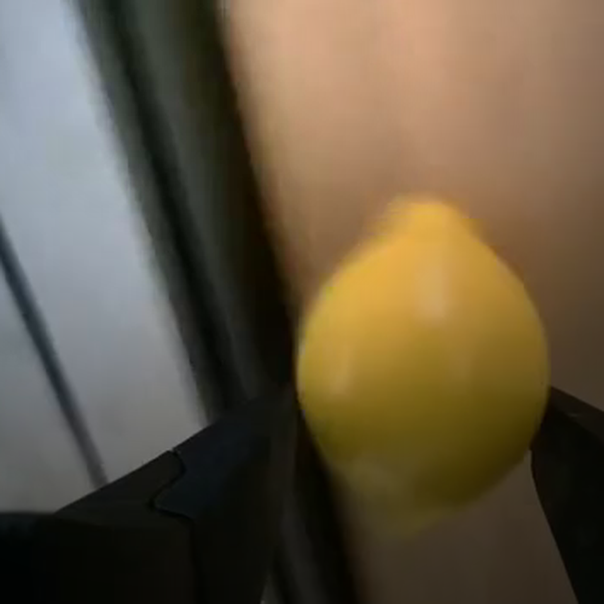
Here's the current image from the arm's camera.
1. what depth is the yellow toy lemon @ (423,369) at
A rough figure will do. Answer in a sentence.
Relative to the camera, the yellow toy lemon @ (423,369) sits at a depth of 8 cm.
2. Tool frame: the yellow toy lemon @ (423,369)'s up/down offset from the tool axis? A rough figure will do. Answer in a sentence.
The gripper's vertical error to the yellow toy lemon @ (423,369), expressed in its own frame, is 2 cm up.
